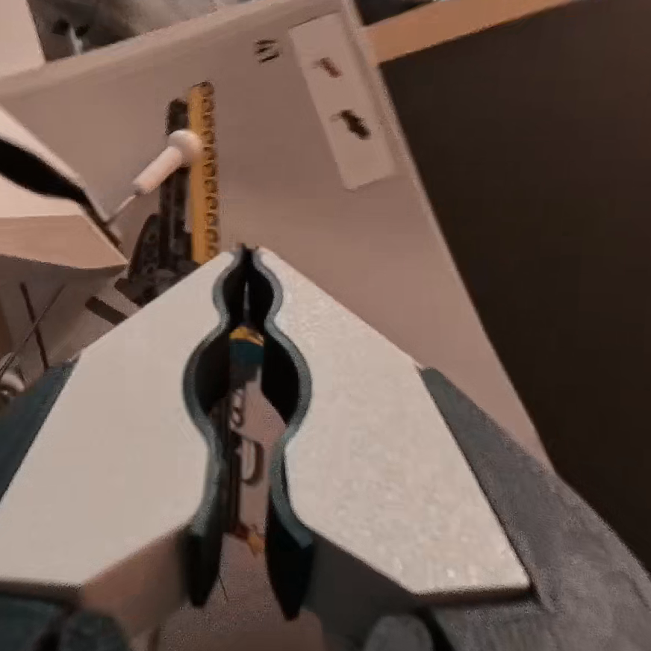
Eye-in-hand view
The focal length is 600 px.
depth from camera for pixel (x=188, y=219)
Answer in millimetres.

175 mm from the camera.

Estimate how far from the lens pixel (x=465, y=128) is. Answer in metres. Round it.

Roughly 0.20 m from the viewpoint.

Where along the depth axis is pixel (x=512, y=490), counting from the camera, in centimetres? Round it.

It's about 8 cm away.

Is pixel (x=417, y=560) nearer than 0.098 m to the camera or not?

yes

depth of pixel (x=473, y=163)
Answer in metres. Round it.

Roughly 0.20 m.

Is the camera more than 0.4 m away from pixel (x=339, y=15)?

no

